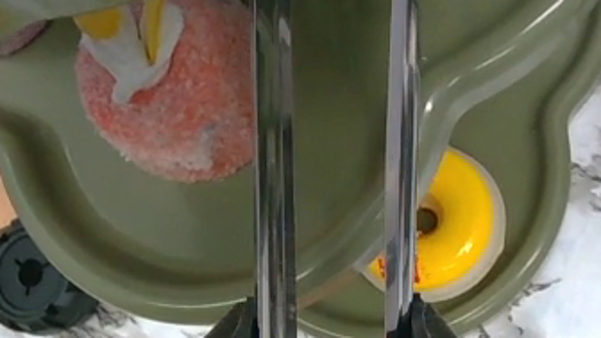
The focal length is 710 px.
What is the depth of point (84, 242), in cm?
20.3
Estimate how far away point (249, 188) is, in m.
0.20
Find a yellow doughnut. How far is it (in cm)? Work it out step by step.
Pixel: (462, 206)
Endpoints: (456, 295), (466, 156)
Size in pixels = sqrt((466 - 456)^2 + (295 - 156)^2) = 139 px
Physical size ≈ 5.9 cm
Distance from the camera = focal length * physical size / size in pixels = 710 * 5.9 / 139 = 30.1 cm
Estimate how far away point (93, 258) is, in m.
0.20
